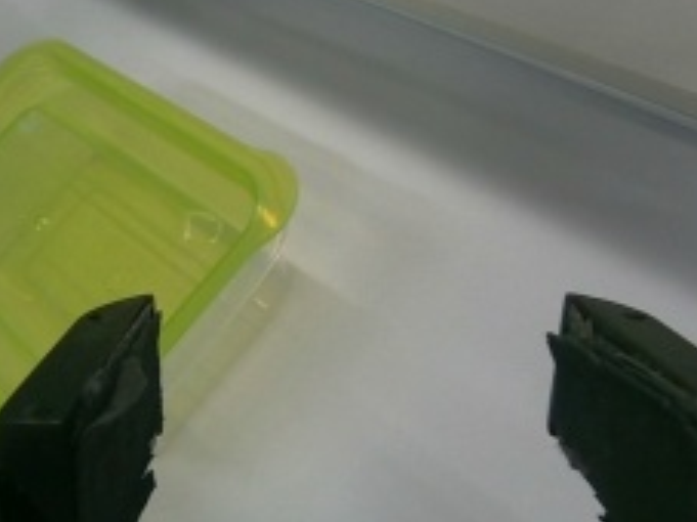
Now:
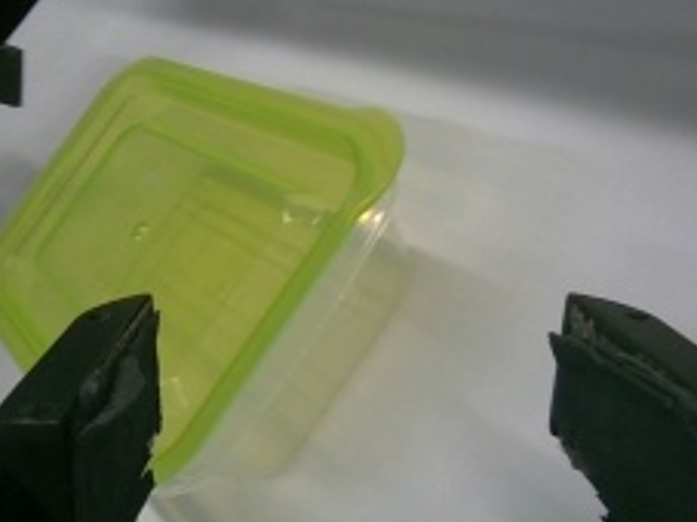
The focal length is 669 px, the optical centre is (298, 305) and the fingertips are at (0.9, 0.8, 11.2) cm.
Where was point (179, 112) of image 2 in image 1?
[79, 98]
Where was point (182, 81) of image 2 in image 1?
[87, 73]
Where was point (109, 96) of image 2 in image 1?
[7, 72]
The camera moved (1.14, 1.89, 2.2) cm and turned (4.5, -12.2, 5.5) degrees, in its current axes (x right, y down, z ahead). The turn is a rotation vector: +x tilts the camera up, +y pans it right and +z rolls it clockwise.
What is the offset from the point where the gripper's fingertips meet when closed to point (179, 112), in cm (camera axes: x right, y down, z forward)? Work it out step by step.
Same point in image 1: (79, 98)
Lens distortion: small
With the camera's turn undone = (79, 98) rotated by (-4.5, 12.2, -5.5) degrees = (216, 176)
Shift in y = 176 - 112 = 64 px
Pixels from centre = 176 - 305 = -129 px
Depth = (focal length * move down - pixels from centre * move ahead) / shift = (669 * 1.89 - (-129) * 2.2) / 64 = (1264.41 - (-283.8)) / 64 = 1548.21 / 64 = 24.2 cm
Right of the camera = (x - centre x) * depth / focal length = (179 - 298) * 24.2 / 669 = -4.3 cm
Down from the camera = (y - centre y) * depth / focal length = (112 - 305) * 24.2 / 669 = -7.0 cm
Offset = (right, down, depth) - fingertips = (-4.3, -7.0, 24.2) - (0.9, 0.8, 11.2) = (-5.2, -7.8, 13.0) cm
Would closing now pinch that exact spot? no
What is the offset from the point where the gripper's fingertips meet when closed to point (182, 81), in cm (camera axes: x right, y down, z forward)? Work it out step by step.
Same point in image 1: (87, 73)
Lens distortion: small
With the camera's turn undone = (87, 73) rotated by (-4.5, 12.2, -5.5) degrees = (222, 152)
Shift in y = 152 - 81 = 71 px
Pixels from centre = 152 - 305 = -153 px
Depth = (focal length * move down - pixels from centre * move ahead) / shift = (669 * 1.89 - (-153) * 2.2) / 71 = (1264.41 - (-336.6)) / 71 = 1601.01 / 71 = 22.5 cm
Right of the camera = (x - centre x) * depth / focal length = (182 - 298) * 22.5 / 669 = -3.9 cm
Down from the camera = (y - centre y) * depth / focal length = (81 - 305) * 22.5 / 669 = -7.5 cm
Offset = (right, down, depth) - fingertips = (-3.9, -7.5, 22.5) - (0.9, 0.8, 11.2) = (-4.8, -8.3, 11.3) cm
Would closing now pinch that exact spot? no
